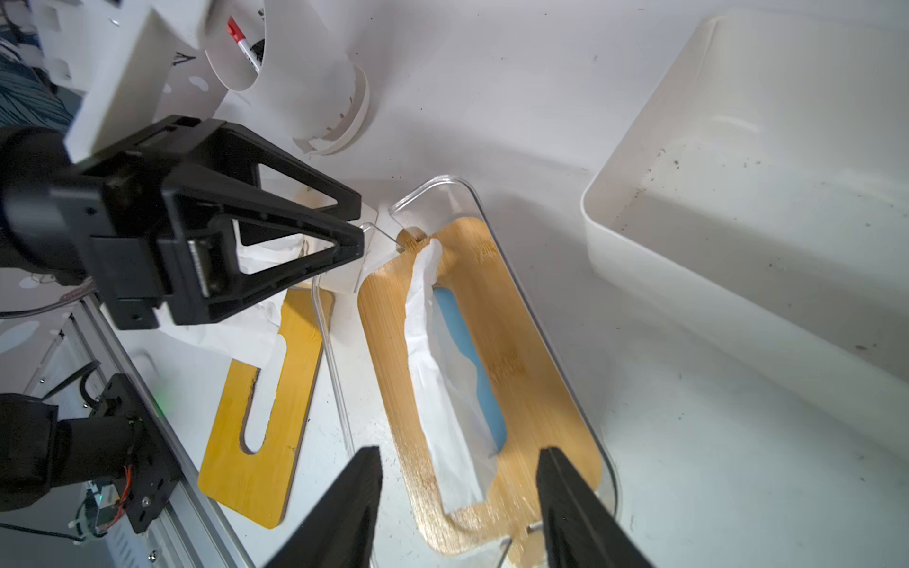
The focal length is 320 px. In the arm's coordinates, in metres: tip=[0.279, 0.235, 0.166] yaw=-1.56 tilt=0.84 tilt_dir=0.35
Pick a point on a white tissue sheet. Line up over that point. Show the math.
White tissue sheet: at (465, 444)
Where the gripper would land: (514, 431)
Offset right in the image ≈ -0.009 m
Offset up in the image ≈ 0.000 m
Image right, in the arm's axes = (cos(yaw), sin(yaw)) = (cos(-1.56), sin(-1.56)) = (0.011, -1.000)
Image up, in the arm's axes = (-sin(yaw), cos(yaw)) = (1.000, 0.011)
Move = offset right × image right + offset up × image up = -0.009 × (0.011, -1.000) + 0.000 × (1.000, 0.011) = (0.000, 0.009) m
Target = tip + move = (0.279, 0.235) + (0.000, 0.009) = (0.279, 0.244) m
Length of the move = √(0.000² + 0.009²) = 0.009 m
Already lined up (within 0.02 m)? 0.009 < 0.02, so yes
